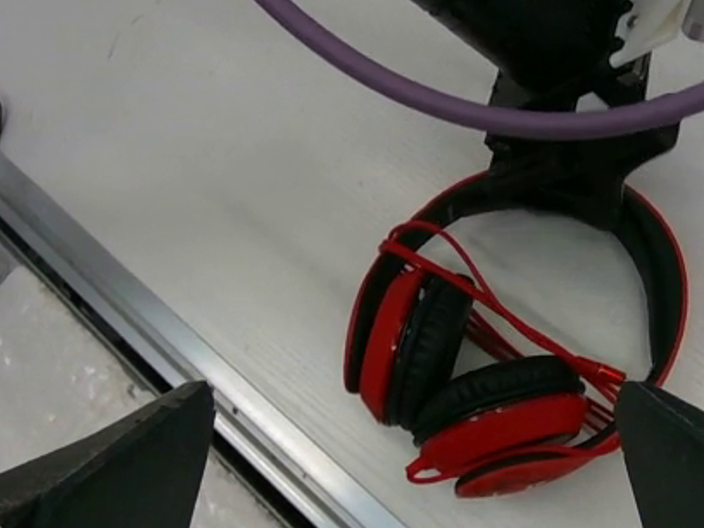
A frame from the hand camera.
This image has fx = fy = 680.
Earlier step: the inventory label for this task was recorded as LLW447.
distance from camera to the headphones near [499, 377]? Answer in a sentence. Looking through the camera, the headphones near [499, 377] are about 30.1 centimetres away.
What's the depth to point [19, 408]? Answer in a sentence. Seen from the camera, point [19, 408] lies at a depth of 47.4 centimetres.
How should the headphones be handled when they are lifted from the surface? They should be lifted gently by the headband, taking care not to snag or pull the red cord.
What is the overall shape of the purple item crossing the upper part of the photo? A long, curved tube
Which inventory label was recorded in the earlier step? LLW447
Depth to point [660, 402], please. Tell me briefly. Measured from the camera, point [660, 402] is 11.8 centimetres away.
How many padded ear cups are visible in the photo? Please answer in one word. Two
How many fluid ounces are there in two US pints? There are 32 US fluid ounces in two US pints.
